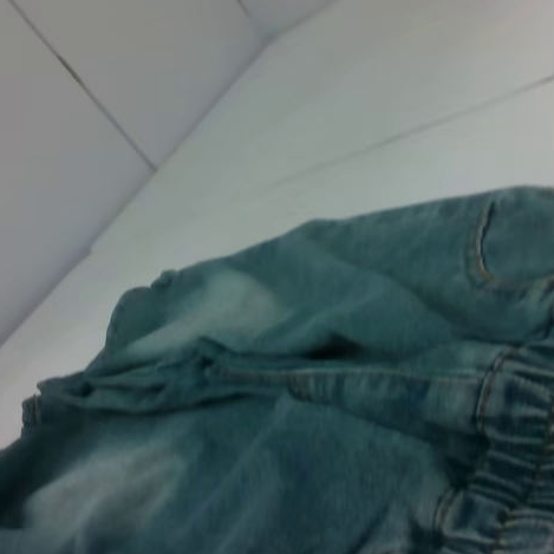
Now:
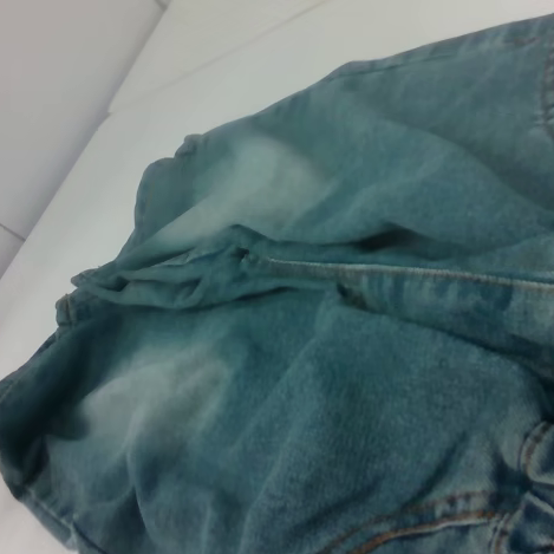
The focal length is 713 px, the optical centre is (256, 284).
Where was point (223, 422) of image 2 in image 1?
[173, 506]
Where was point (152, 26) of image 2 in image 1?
[141, 184]
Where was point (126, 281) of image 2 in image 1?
[92, 388]
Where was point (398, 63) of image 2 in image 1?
[354, 222]
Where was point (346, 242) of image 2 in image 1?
[299, 354]
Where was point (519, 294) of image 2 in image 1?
[434, 386]
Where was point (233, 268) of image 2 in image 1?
[196, 375]
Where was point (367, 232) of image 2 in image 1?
[318, 344]
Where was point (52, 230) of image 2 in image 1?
[19, 350]
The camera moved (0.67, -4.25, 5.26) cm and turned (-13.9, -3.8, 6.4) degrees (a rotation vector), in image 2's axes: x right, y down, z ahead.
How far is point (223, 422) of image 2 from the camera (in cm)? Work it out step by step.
Same point in image 1: (173, 506)
Lens distortion: small
Without the rotation = (173, 506) rotated by (13.9, 3.8, -6.4) degrees = (238, 331)
Shift in y = 331 - 422 = -91 px
Pixels from centre = 331 - 284 = 47 px
Depth = (focal length * move down - pixels from centre * move ahead) / shift = (713 * (-4.25) - 47 * 5.26) / (-91) = (-3030.25 - 247.22) / (-91) = -3277.47 / (-91) = 36.0 cm
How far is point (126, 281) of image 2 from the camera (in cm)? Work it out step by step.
Same point in image 1: (92, 388)
Lens distortion: small
Without the rotation = (92, 388) rotated by (13.9, 3.8, -6.4) degrees = (145, 229)
Shift in y = 229 - 281 = -52 px
Pixels from centre = 229 - 284 = -55 px
Depth = (focal length * move down - pixels from centre * move ahead) / shift = (713 * (-4.25) - (-55) * 5.26) / (-52) = (-3030.25 - (-289.3)) / (-52) = -2740.95 / (-52) = 52.7 cm
